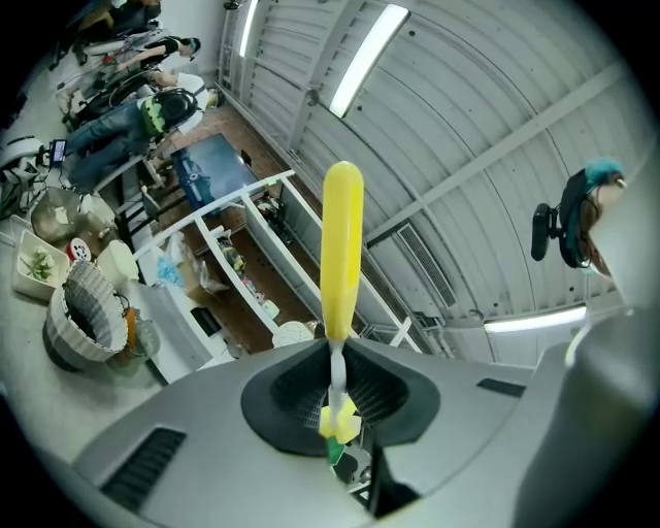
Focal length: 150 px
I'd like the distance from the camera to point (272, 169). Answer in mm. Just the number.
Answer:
2160
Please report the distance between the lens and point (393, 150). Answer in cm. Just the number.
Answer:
147.4
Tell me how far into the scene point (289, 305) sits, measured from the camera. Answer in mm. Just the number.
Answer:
1725
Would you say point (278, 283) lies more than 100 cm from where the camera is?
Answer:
Yes.
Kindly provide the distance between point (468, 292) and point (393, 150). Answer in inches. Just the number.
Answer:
82.2
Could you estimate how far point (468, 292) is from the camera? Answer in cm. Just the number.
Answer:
173.5
